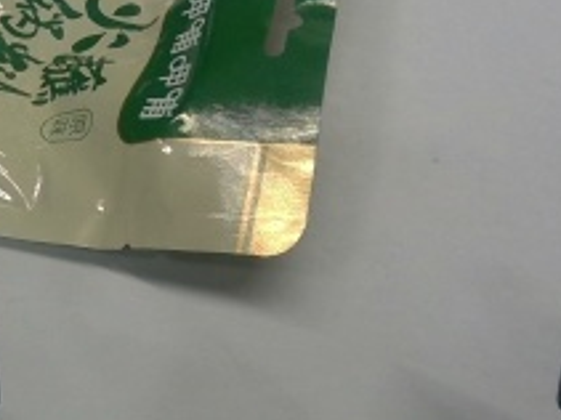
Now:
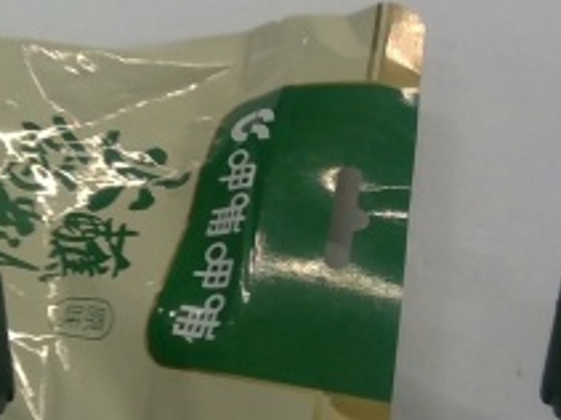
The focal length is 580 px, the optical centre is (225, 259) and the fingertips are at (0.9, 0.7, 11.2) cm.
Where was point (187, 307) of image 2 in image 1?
[152, 99]
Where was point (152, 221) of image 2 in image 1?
[127, 53]
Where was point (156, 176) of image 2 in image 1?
[130, 24]
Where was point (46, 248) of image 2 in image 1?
[38, 81]
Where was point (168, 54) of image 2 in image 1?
out of view
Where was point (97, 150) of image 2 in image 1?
[81, 8]
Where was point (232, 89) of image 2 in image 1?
out of view
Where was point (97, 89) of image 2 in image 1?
out of view
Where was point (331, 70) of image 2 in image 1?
out of view
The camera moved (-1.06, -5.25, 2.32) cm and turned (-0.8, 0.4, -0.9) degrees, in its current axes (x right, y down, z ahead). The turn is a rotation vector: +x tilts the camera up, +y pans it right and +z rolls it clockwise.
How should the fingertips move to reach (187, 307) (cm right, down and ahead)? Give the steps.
Match in image 1: (152, 99)
Lens distortion: small
Without the rotation = (152, 99) rotated by (0.8, -0.4, 0.9) degrees = (150, 89)
Shift in y = 89 - 307 = -218 px
Pixels from centre = 89 - 259 = -170 px
Depth = (focal length * move down - pixels from centre * move ahead) / shift = (580 * (-5.25) - (-170) * 2.32) / (-218) = (-3045 - (-394.4)) / (-218) = -2650.6 / (-218) = 12.2 cm
Right of the camera = (x - centre x) * depth / focal length = (187 - 225) * 12.2 / 580 = -0.8 cm
Down from the camera = (y - centre y) * depth / focal length = (307 - 259) * 12.2 / 580 = 1.0 cm
Offset = (right, down, depth) - fingertips = (-0.8, 1.0, 12.2) - (0.9, 0.7, 11.2) = (-1.7, 0.3, 1.0) cm
Is that point where the fingertips would close? maybe
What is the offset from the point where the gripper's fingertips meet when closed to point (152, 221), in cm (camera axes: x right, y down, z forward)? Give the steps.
Match in image 1: (127, 53)
Lens distortion: small
Without the rotation = (127, 53) rotated by (0.8, -0.4, 0.9) degrees = (126, 42)
Shift in y = 42 - 221 = -179 px
Pixels from centre = 42 - 259 = -217 px
Depth = (focal length * move down - pixels from centre * move ahead) / shift = (580 * (-5.25) - (-217) * 2.32) / (-179) = (-3045 - (-503.44)) / (-179) = -2541.56 / (-179) = 14.2 cm
Right of the camera = (x - centre x) * depth / focal length = (152 - 225) * 14.2 / 580 = -1.8 cm
Down from the camera = (y - centre y) * depth / focal length = (221 - 259) * 14.2 / 580 = -0.9 cm
Offset = (right, down, depth) - fingertips = (-1.8, -0.9, 14.2) - (0.9, 0.7, 11.2) = (-2.7, -1.6, 3.0) cm
Is that point where the fingertips would close? no
